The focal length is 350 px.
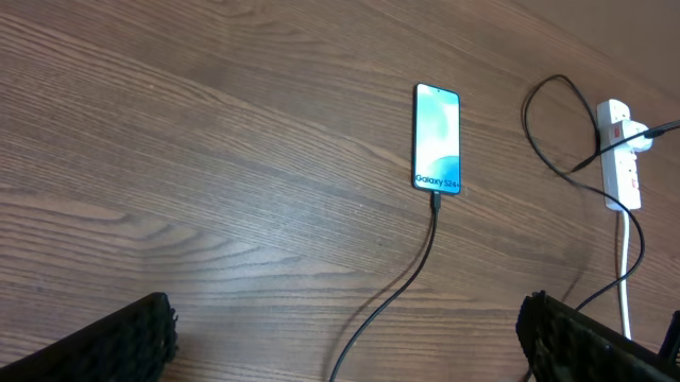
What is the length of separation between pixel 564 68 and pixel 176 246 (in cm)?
71.2

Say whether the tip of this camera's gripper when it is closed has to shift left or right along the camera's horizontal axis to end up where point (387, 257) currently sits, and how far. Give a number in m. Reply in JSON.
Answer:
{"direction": "right", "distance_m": 0.059}

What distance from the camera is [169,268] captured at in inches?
13.49

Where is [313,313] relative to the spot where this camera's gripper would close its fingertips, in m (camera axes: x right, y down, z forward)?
(-0.029, 0.103, 0.291)

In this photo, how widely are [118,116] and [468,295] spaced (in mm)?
470

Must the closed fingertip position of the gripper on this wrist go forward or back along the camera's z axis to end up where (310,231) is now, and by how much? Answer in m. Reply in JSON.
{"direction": "forward", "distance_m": 0.307}

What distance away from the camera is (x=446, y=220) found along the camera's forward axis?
18.73 inches

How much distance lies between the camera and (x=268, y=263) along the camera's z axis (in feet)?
1.241

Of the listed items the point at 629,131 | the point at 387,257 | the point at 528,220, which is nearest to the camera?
the point at 387,257

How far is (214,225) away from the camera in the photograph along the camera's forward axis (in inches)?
14.40

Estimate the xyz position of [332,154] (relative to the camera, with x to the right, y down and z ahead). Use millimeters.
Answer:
(-11, -47, 432)

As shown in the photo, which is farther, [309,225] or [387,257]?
[387,257]

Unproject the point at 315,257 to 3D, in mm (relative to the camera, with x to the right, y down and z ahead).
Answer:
(-30, 75, 399)

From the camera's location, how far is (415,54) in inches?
20.25

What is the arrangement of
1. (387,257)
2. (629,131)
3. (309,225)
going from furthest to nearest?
1. (629,131)
2. (387,257)
3. (309,225)

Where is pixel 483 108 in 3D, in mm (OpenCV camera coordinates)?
(226, -131, 543)

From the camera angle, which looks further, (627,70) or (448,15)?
(627,70)

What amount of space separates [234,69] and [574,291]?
593 mm

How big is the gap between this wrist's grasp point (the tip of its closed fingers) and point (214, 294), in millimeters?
296

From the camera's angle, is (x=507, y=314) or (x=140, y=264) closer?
(x=140, y=264)

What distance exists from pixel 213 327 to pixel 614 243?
0.656 meters

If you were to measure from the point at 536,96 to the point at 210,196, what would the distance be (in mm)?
554

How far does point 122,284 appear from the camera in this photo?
1.068 feet

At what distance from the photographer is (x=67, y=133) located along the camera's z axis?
13.12 inches

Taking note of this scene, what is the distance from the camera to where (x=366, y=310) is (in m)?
0.408

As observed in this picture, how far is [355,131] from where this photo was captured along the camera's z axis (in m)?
0.450

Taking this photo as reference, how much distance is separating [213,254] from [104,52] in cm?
24.1
